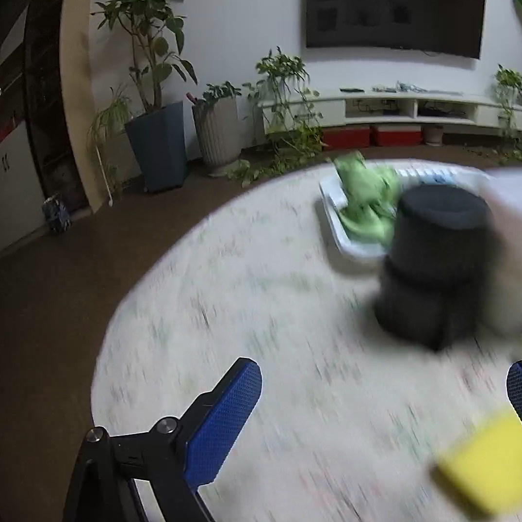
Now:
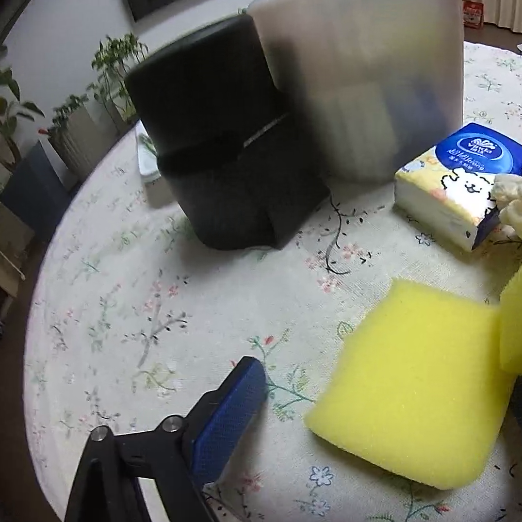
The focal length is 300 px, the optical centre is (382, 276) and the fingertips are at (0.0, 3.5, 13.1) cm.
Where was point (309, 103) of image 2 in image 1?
[493, 275]
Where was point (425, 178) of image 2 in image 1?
out of view
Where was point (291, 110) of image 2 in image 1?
[482, 276]
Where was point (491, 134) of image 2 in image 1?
out of view
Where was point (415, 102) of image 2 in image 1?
out of view
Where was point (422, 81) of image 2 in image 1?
out of view
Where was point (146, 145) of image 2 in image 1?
[337, 214]
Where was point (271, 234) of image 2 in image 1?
[437, 344]
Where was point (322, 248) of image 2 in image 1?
[464, 366]
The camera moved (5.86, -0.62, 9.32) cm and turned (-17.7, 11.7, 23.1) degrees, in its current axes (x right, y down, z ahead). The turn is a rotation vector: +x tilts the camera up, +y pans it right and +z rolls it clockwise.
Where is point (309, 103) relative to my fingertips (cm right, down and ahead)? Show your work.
In image 1: (493, 275)
Lens distortion: too large to triangulate
Depth ≈ 12.8 cm
Right of the camera ≈ -3.6 cm
Down from the camera ≈ -8.6 cm
Offset = (right, down, depth) - fingertips = (-3.6, -8.6, 12.8) - (0.0, 3.5, 13.1) = (-3.6, -12.1, -0.3) cm
Between the fingers? no
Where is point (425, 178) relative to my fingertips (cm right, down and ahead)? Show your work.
In image 1: out of view, so can't triangulate
Depth ≈ 13.8 cm
Right of the camera ≈ 2.1 cm
Down from the camera ≈ -4.7 cm
Offset = (right, down, depth) - fingertips = (2.1, -4.7, 13.8) - (0.0, 3.5, 13.1) = (2.1, -8.2, 0.7) cm
Between the fingers? no
